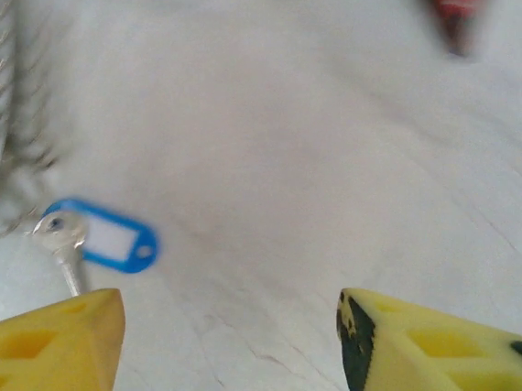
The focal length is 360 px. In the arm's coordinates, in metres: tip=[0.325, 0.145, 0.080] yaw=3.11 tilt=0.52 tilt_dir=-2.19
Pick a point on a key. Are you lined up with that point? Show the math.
Key: pixel (62, 231)
Spot straight below the gripper: (182, 247)
Offset right in the picture ≈ -0.048 m
Offset up in the picture ≈ 0.010 m
Picture right, in the arm's axes = (cos(yaw), sin(yaw)) = (cos(3.11), sin(3.11)) = (-1.000, 0.032)
Picture up, in the arm's axes = (-sin(yaw), cos(yaw)) = (-0.032, -1.000)
Move = offset right × picture right + offset up × picture up = -0.048 × (-1.000, 0.032) + 0.010 × (-0.032, -1.000) = (0.048, -0.012) m
Goal = tip + move = (0.325, 0.145) + (0.048, -0.012) = (0.373, 0.133) m
Length of the move = √(0.048² + (-0.012)²) = 0.049 m
Lined up (within 0.02 m)? 0.049 ≥ 0.02, so no
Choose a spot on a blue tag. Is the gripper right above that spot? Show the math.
Blue tag: pixel (122, 244)
Spot straight below the gripper: (182, 247)
Offset right in the picture ≈ -0.025 m
Offset up in the picture ≈ 0.003 m
Picture right, in the arm's axes = (cos(yaw), sin(yaw)) = (cos(3.11), sin(3.11)) = (-1.000, 0.032)
Picture up, in the arm's axes = (-sin(yaw), cos(yaw)) = (-0.032, -1.000)
Move = offset right × picture right + offset up × picture up = -0.025 × (-1.000, 0.032) + 0.003 × (-0.032, -1.000) = (0.025, -0.004) m
Goal = tip + move = (0.325, 0.145) + (0.025, -0.004) = (0.350, 0.141) m
Length of the move = √(0.025² + (-0.004)²) = 0.025 m
Lined up (within 0.02 m)? 0.025 ≥ 0.02, so no
